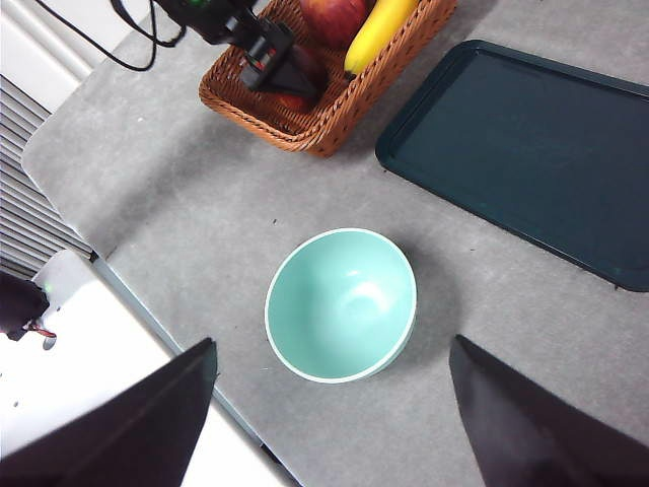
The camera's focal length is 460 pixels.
[request] Which way is the dark tray at (530, 141) from the gripper, left or right?
a. left
b. right
[reply] b.
[request] Current distance from fingertips to the teal bowl at (341, 299)?
a. 19.6in
b. 10.7in
[reply] b.
[request] Vertically, in the gripper's view, how far is the dark tray at (530, 141) from the jaws' center line (inches)?
[reply] Up by 0.4in
[request] By how much, and which way, is the basket at (316, 132) off to the side of the gripper (inches)?
[reply] Left by 0.6in
[request] At what distance from the camera does the dark tray at (530, 141) appear?
a. 15.6in
b. 4.9in
c. 8.8in
[reply] a.
[request] Please report the up or down distance, in the wrist camera image, between the gripper's pointing line and the basket at (316, 132). Measure in inches.
[reply] Up by 0.6in
[request] How far does the hand need to go straight ahead to be even with the basket at (316, 132)?
a. 62.9in
b. 12.6in
c. 36.8in
d. 21.5in
[reply] b.
